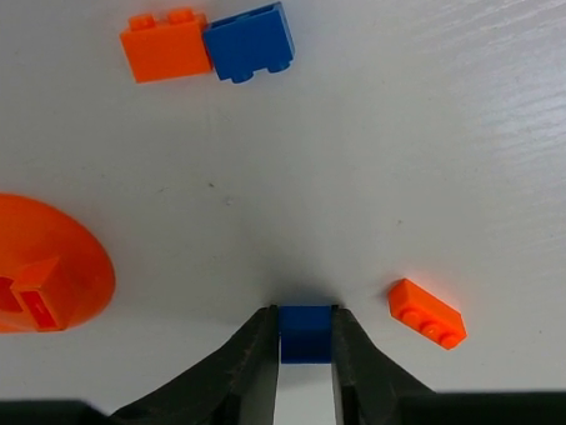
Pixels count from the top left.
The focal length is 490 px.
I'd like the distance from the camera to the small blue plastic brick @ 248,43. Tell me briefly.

Roughly 10 centimeters from the viewpoint.

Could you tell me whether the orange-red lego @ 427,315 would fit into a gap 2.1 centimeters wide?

Yes.

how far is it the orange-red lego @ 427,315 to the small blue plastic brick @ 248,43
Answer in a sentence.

My estimate is 9 centimeters.

